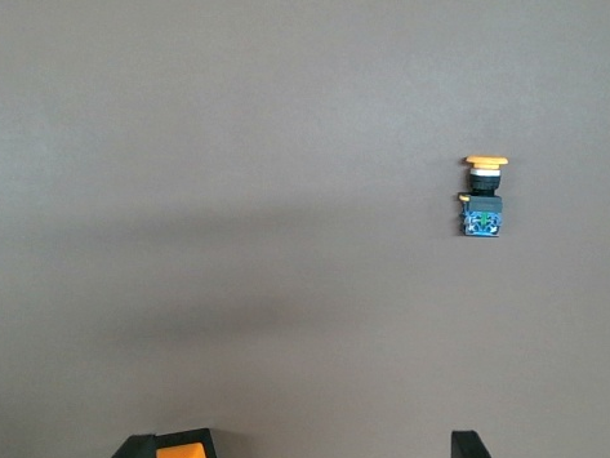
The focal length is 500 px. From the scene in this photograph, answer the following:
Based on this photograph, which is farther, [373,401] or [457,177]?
[373,401]

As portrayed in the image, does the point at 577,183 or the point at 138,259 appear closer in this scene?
the point at 577,183

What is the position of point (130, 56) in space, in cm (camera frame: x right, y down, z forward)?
(-16.9, -16.8, 50.7)

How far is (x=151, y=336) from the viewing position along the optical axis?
54.4 centimetres

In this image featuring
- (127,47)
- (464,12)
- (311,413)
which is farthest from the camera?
(311,413)

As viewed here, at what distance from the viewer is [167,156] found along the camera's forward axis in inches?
20.35

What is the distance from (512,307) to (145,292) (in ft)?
1.279

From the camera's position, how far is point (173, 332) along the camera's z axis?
0.542m

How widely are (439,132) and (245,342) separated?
297 millimetres

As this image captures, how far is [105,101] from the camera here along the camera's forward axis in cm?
51.5

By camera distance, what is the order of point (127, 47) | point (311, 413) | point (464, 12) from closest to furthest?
1. point (464, 12)
2. point (127, 47)
3. point (311, 413)

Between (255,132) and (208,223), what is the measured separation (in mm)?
105

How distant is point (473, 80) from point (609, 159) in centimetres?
15.8

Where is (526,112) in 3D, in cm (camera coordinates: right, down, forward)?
(21.8, -11.4, 48.3)

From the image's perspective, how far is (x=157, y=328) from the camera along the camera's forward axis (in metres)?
0.543

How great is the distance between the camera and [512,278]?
1.657 ft

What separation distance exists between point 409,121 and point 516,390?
1.017ft

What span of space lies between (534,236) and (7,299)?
563 millimetres

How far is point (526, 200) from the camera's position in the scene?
0.494m

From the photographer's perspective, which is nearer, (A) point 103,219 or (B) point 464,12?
(B) point 464,12

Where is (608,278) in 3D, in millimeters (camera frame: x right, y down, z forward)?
(316, 51, 497)

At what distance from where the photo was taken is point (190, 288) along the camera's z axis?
53.4 centimetres

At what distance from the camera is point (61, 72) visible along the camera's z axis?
514 mm
